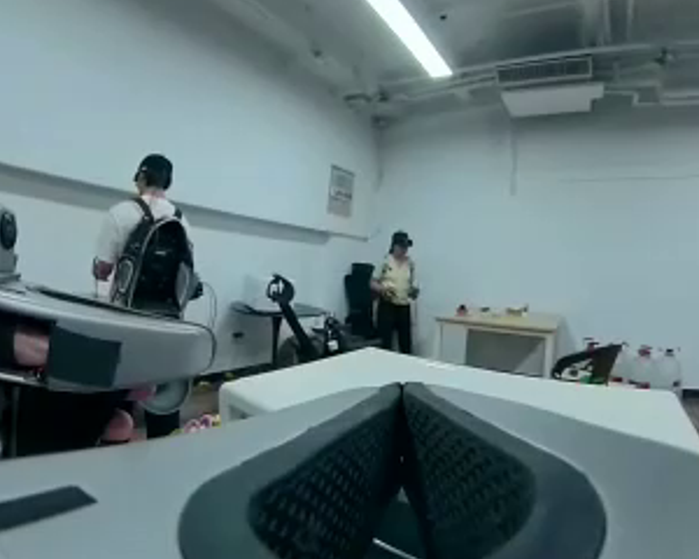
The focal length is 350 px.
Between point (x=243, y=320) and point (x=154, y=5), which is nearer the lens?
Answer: point (x=154, y=5)
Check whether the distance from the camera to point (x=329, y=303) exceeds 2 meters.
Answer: yes
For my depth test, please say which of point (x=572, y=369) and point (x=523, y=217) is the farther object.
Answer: point (x=523, y=217)
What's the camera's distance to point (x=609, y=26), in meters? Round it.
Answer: 2.0 meters
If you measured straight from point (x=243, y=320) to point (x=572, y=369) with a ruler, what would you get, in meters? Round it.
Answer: 2.8 meters
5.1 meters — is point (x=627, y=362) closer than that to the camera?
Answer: yes
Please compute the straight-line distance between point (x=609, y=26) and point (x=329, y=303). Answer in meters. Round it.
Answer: 4.1 meters
